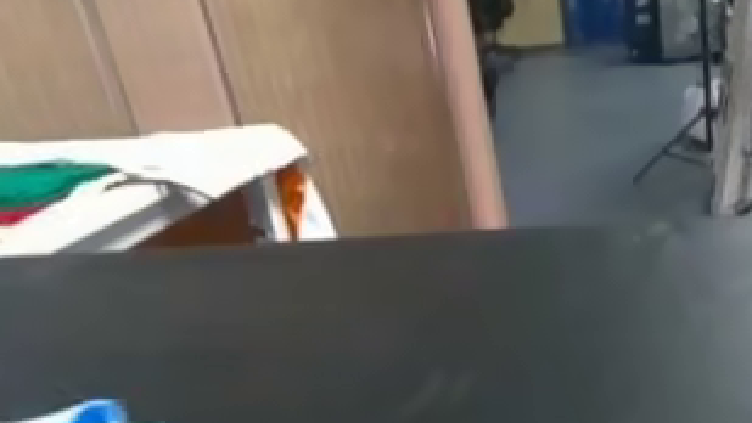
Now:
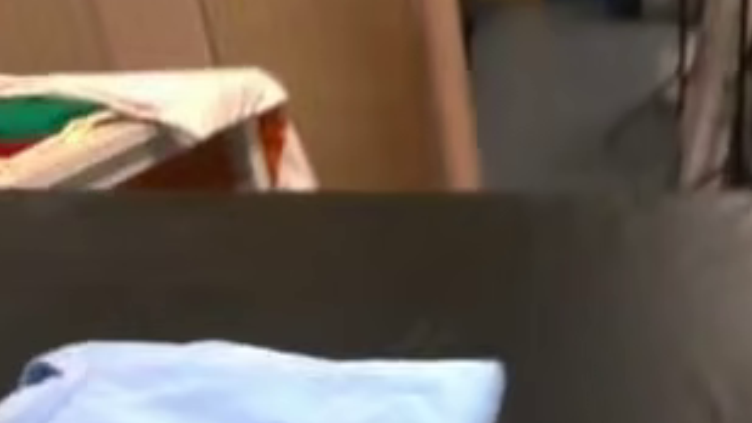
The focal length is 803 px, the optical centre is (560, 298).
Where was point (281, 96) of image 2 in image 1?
[299, 151]
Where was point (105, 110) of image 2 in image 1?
[115, 173]
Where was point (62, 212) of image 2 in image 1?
[57, 277]
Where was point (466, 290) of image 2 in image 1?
[484, 334]
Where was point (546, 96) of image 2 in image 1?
[572, 142]
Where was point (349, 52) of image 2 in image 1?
[370, 106]
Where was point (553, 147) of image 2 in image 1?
[582, 191]
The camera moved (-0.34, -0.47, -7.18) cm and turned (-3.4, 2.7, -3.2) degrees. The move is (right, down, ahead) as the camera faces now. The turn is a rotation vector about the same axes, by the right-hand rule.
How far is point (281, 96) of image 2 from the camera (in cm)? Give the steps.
Match in image 1: (299, 151)
Lens distortion: small
Without the rotation = (299, 151) rotated by (3.4, -2.7, 3.2) degrees = (263, 82)
Disparity in x = 263 − 281 = -18 px
Pixels from centre = 263 − 560 = -297 px
Depth = (focal length × move right − pixels from centre × move ahead) / disparity = (803 × (-0.34) − (-297) × (-7.18)) / (-18) = (-273.02 − 2132.46) / (-18) = -2405.48 / (-18) = 133.6 cm
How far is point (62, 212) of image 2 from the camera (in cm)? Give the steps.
Match in image 1: (57, 277)
Lens distortion: small
Without the rotation = (57, 277) rotated by (3.4, -2.7, 3.2) degrees = (4, 198)
Disparity in x = 4 − 62 = -58 px
Pixels from centre = 4 − 560 = -556 px
Depth = (focal length × move right − pixels from centre × move ahead) / disparity = (803 × (-0.34) − (-556) × (-7.18)) / (-58) = (-273.02 − 3992.08) / (-58) = -4265.1 / (-58) = 73.5 cm
